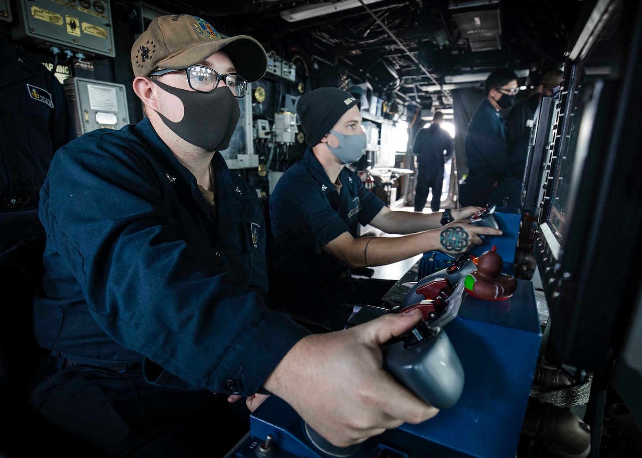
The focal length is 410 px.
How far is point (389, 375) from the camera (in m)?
0.379
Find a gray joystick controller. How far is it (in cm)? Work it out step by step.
Location: (415, 373)
Edges: (319, 449), (451, 345)
Size in pixels = √((451 - 319)² + (449 - 345)²) = 168 px
True size ≈ 15.3 cm
Depth = focal length × true size / size in pixels = 410 × 15.3 / 168 = 37.3 cm
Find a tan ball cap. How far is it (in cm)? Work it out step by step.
Location: (193, 47)
Edges: (134, 42), (266, 55)
Size in pixels = √((266 - 134)² + (55 - 42)²) = 133 px
True size ≈ 23.0 cm
Depth = focal length × true size / size in pixels = 410 × 23.0 / 133 = 70.9 cm
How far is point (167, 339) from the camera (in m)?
0.425
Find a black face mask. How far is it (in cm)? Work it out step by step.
Location: (205, 117)
Edges: (153, 81), (235, 128)
Size in pixels = √((235 - 153)² + (128 - 81)²) = 95 px
True size ≈ 16.9 cm
Depth = focal length × true size / size in pixels = 410 × 16.9 / 95 = 72.9 cm
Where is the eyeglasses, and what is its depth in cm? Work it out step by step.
Location: (209, 79)
Edges: (149, 73), (246, 86)
Size in pixels = √((246 - 149)² + (86 - 73)²) = 98 px
True size ≈ 17.2 cm
Depth = focal length × true size / size in pixels = 410 × 17.2 / 98 = 72.0 cm
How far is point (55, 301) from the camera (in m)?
0.635
